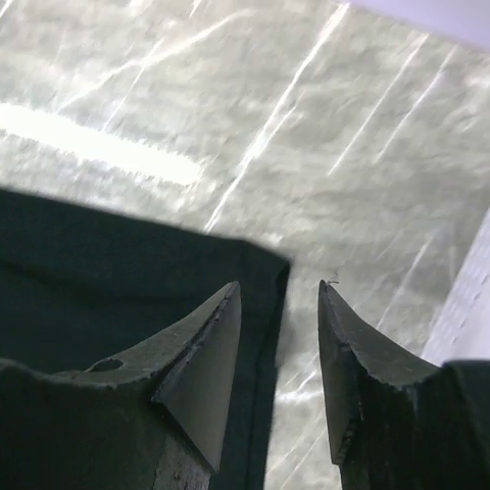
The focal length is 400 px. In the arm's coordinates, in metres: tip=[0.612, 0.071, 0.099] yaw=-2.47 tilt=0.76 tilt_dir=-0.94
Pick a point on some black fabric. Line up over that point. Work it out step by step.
Black fabric: pixel (64, 285)
Going straight down, the gripper lands at: (279, 259)
Error right in the picture ≈ -0.122 m
Error up in the picture ≈ -0.013 m
Picture right, in the arm's axes = (cos(yaw), sin(yaw)) = (cos(-2.47), sin(-2.47)) = (-0.783, -0.622)
Picture up, in the arm's axes = (-sin(yaw), cos(yaw)) = (0.622, -0.783)
Move = error right · picture right + error up · picture up = -0.122 · (-0.783, -0.622) + (-0.013) · (0.622, -0.783) = (0.087, 0.086) m
Goal = tip + move = (0.612, 0.071) + (0.087, 0.086) = (0.699, 0.157) m
Length of the move = √(0.087² + 0.086²) = 0.122 m
Lined up before the move (within 0.02 m)? 0.122 ≥ 0.02, so no
